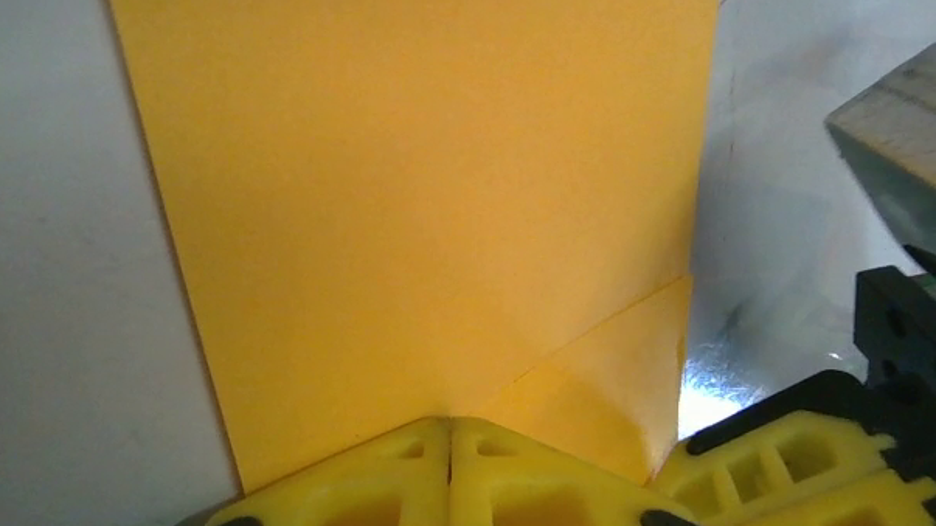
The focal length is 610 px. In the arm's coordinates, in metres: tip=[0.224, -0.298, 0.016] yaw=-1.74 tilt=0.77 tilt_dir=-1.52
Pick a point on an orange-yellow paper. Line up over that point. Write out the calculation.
Orange-yellow paper: pixel (419, 67)
Going straight down, the gripper lands at: (439, 442)
Error right in the image ≈ -0.004 m
Error up in the image ≈ 0.057 m
Image right, in the arm's axes = (cos(yaw), sin(yaw)) = (cos(-1.74), sin(-1.74)) = (-0.168, -0.986)
Image up, in the arm's axes = (-sin(yaw), cos(yaw)) = (0.986, -0.168)
Move = error right × image right + error up × image up = -0.004 × (-0.168, -0.986) + 0.057 × (0.986, -0.168) = (0.057, -0.006) m
New position = tip + move = (0.224, -0.298) + (0.057, -0.006) = (0.281, -0.304) m
Length of the move = √(0.057² + (-0.006)²) = 0.057 m
Lined up before moving (within 0.02 m)? 0.057 ≥ 0.02, so no
